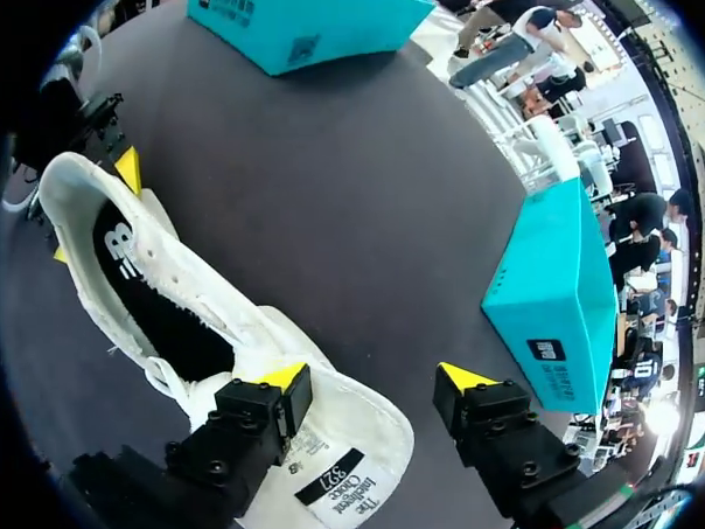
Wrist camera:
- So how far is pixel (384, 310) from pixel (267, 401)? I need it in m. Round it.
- Pixel (267, 401) lies at a distance from pixel (384, 310) of about 0.18 m.
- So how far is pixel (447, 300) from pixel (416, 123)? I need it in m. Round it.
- Pixel (416, 123) lies at a distance from pixel (447, 300) of about 0.26 m.
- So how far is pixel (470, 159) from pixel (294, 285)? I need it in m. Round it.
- Pixel (294, 285) lies at a distance from pixel (470, 159) of about 0.34 m.
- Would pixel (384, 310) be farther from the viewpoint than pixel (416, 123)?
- No
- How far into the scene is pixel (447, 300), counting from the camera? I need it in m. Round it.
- Looking through the camera, pixel (447, 300) is about 0.27 m away.
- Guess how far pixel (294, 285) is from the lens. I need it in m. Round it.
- The depth of pixel (294, 285) is 0.21 m.
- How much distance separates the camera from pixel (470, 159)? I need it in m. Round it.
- From the look of it, pixel (470, 159) is 0.35 m from the camera.
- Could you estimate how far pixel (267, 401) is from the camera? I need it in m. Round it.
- From the viewpoint of this photo, pixel (267, 401) is 0.07 m away.
